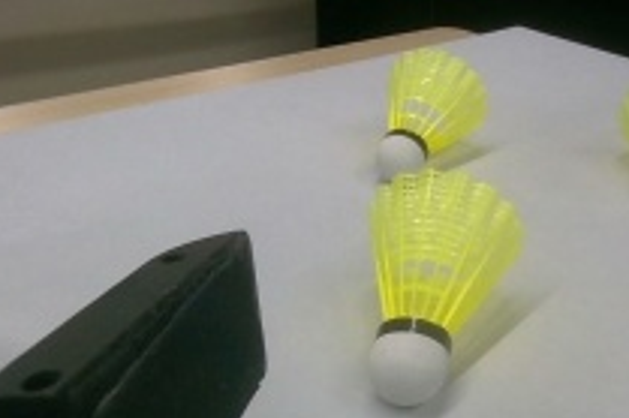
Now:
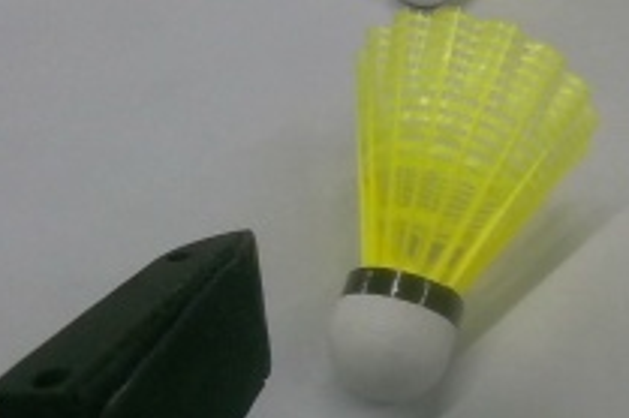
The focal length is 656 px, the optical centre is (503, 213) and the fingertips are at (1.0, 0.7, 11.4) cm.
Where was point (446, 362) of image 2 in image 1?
[444, 377]
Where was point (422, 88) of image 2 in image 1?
[415, 214]
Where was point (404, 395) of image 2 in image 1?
[420, 398]
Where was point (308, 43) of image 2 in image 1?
[323, 212]
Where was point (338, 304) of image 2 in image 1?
[373, 345]
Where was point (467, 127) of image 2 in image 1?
[444, 233]
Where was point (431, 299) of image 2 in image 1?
[433, 333]
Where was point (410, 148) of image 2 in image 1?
[411, 248]
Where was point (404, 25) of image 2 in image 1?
[399, 181]
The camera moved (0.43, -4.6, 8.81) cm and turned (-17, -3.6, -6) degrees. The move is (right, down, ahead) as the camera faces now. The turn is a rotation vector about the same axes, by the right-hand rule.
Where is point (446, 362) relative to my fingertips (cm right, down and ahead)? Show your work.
In image 1: (444, 377)
Lens distortion: small
Corrected for the turn = (444, 377) rotated by (17, 3.6, 6) degrees = (480, 174)
Disparity in y = 174 − 362 = -188 px
Pixels from centre = 174 − 213 = -39 px
Depth = (focal length × move down − pixels from centre × move ahead) ÷ disparity = (656 × (-4.6) − (-39) × 8.81) ÷ (-188) = (-3017.6 − (-343.59)) ÷ (-188) = -2674.01 ÷ (-188) = 14.2 cm
Right of the camera = (x − centre x) × depth ÷ focal length = (446 − 503) × 14.2 ÷ 656 = -1.2 cm
Down from the camera = (y − centre y) × depth ÷ focal length = (362 − 213) × 14.2 ÷ 656 = 3.2 cm
From the fingertips = (right, down, depth) − fingertips = (-1.2, 3.2, 14.2) − (1.0, 0.7, 11.4) = (-2.2, 2.5, 2.8) cm
Between the fingers? no
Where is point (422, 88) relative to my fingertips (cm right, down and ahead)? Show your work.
In image 1: (415, 214)
Lens distortion: small
Corrected for the turn = (415, 214) rotated by (17, 3.6, 6) degrees = (465, 7)
Disparity in y = 7 − 88 = -81 px
Pixels from centre = 7 − 213 = -206 px
Depth = (focal length × move down − pixels from centre × move ahead) ÷ disparity = (656 × (-4.6) − (-206) × 8.81) ÷ (-81) = (-3017.6 − (-1814.86)) ÷ (-81) = -1202.74 ÷ (-81) = 14.8 cm
Right of the camera = (x − centre x) × depth ÷ focal length = (422 − 503) × 14.8 ÷ 656 = -1.8 cm
Down from the camera = (y − centre y) × depth ÷ focal length = (88 − 213) × 14.8 ÷ 656 = -2.8 cm
From the fingertips = (right, down, depth) − fingertips = (-1.8, -2.8, 14.8) − (1.0, 0.7, 11.4) = (-2.8, -3.5, 3.4) cm
Between the fingers? no
